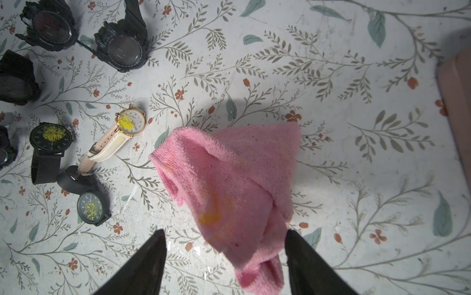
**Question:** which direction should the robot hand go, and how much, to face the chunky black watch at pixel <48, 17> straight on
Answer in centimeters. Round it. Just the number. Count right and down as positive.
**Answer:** -25, -13

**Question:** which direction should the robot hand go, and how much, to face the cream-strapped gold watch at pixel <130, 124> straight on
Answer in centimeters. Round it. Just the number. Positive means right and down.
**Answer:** -12, -2

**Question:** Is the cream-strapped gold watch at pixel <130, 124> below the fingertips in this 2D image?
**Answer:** no

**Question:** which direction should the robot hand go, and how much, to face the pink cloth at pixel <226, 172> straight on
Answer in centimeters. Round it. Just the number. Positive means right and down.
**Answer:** 0, -1

